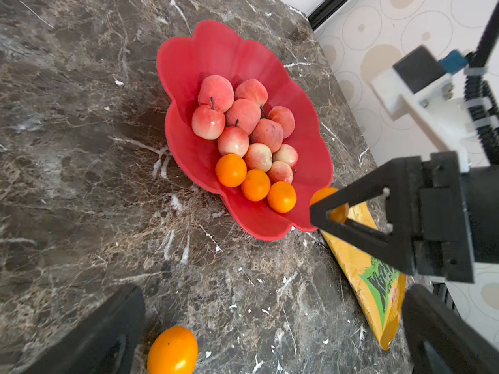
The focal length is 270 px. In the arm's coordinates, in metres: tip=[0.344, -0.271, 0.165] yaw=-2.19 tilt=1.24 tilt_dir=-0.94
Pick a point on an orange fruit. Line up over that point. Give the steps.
Orange fruit: at (171, 358)
Spot straight below the gripper: (123, 330)
Error right in the picture ≈ 0.027 m
Error up in the picture ≈ -0.015 m
Picture right, in the arm's axes = (cos(yaw), sin(yaw)) = (cos(-2.19), sin(-2.19)) = (-0.580, -0.814)
Picture up, in the arm's axes = (-sin(yaw), cos(yaw)) = (0.814, -0.580)
Move = error right × picture right + error up × picture up = 0.027 × (-0.580, -0.814) + (-0.015) × (0.814, -0.580) = (-0.028, -0.013) m
New position = tip + move = (0.344, -0.271) + (-0.028, -0.013) = (0.316, -0.284) m
Length of the move = √((-0.028)² + (-0.013)²) = 0.031 m
Lined up before moving (within 0.02 m)? 0.031 ≥ 0.02, so no
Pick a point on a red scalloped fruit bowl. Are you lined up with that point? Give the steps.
Red scalloped fruit bowl: at (214, 52)
Spot straight below the gripper: (123, 330)
Error right in the picture ≈ 0.006 m
Error up in the picture ≈ 0.265 m
Picture right, in the arm's axes = (cos(yaw), sin(yaw)) = (cos(-2.19), sin(-2.19)) = (-0.580, -0.814)
Picture up, in the arm's axes = (-sin(yaw), cos(yaw)) = (0.814, -0.580)
Move = error right × picture right + error up × picture up = 0.006 × (-0.580, -0.814) + 0.265 × (0.814, -0.580) = (0.212, -0.159) m
New position = tip + move = (0.344, -0.271) + (0.212, -0.159) = (0.556, -0.430) m
Length of the move = √(0.212² + (-0.159)²) = 0.265 m
Lined up (within 0.02 m)? 0.265 ≥ 0.02, so no
